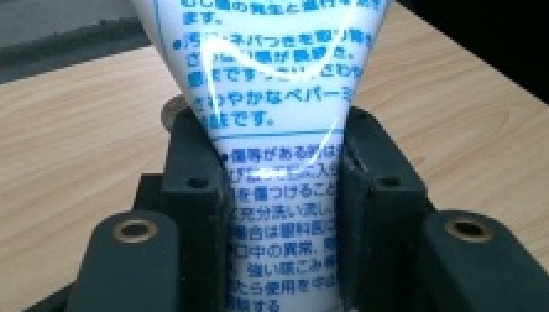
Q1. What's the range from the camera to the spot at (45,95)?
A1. Approximately 337 millimetres.

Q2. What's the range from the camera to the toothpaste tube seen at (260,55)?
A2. Approximately 90 millimetres.

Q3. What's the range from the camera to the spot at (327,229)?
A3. Approximately 90 millimetres.

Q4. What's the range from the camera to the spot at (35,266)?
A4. Approximately 257 millimetres.

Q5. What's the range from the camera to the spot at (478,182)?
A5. Approximately 356 millimetres.

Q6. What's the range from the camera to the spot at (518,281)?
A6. Approximately 65 millimetres.

